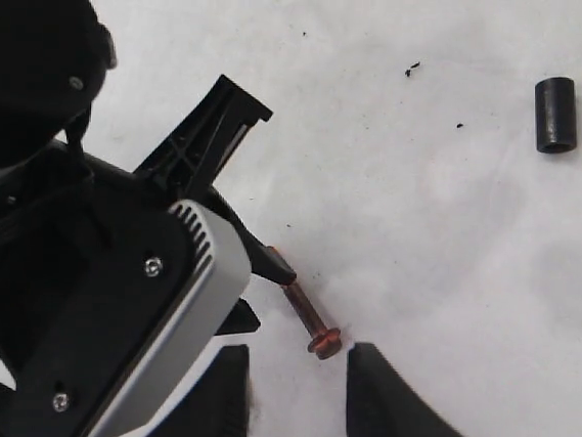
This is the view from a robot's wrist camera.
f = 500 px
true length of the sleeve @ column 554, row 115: 0.03 meters
